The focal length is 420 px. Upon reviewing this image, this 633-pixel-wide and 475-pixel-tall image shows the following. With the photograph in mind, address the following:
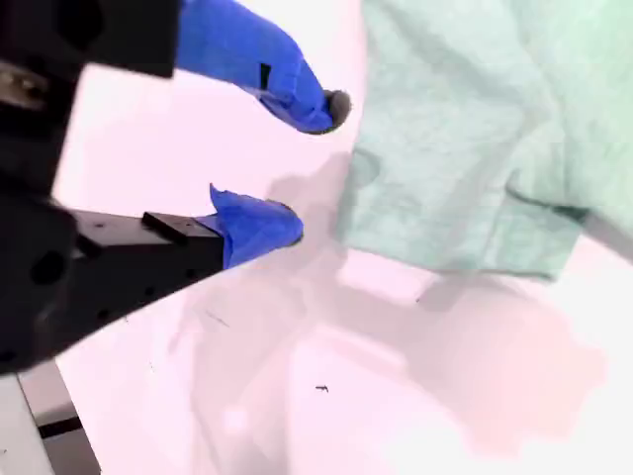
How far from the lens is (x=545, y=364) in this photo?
0.121 meters

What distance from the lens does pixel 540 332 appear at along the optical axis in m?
0.122

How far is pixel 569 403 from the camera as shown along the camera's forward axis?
116mm

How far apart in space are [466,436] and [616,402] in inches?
1.69

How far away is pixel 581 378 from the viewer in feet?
0.380

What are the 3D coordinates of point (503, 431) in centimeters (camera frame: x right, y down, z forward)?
(4.7, 6.4, 12.5)

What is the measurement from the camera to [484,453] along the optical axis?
0.417 feet

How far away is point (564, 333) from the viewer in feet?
0.391

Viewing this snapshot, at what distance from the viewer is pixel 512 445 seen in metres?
0.123

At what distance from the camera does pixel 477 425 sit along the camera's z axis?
0.424 ft

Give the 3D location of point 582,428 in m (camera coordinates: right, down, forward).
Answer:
(0.064, 0.058, 0.114)

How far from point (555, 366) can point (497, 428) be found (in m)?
0.027

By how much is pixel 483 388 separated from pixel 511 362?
0.041 feet

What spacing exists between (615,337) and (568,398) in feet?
0.072

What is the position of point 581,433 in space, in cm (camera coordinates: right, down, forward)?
(6.3, 5.9, 11.4)

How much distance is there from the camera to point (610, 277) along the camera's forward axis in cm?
11.5
